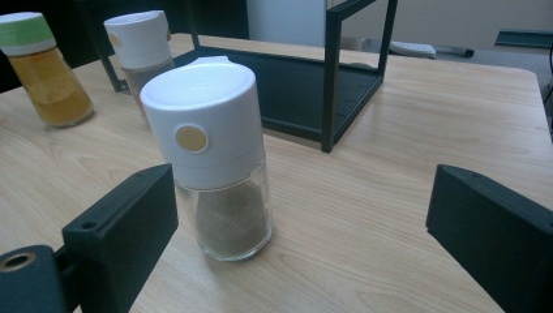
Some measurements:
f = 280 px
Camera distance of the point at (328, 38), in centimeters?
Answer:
22.3 centimeters
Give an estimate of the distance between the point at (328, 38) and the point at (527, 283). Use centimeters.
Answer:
20.2 centimeters
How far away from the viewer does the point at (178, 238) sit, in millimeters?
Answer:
228 millimeters
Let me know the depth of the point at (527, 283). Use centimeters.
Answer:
6.3 centimeters
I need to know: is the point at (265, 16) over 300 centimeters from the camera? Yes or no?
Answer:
No
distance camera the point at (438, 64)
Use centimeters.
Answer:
48.2 centimeters
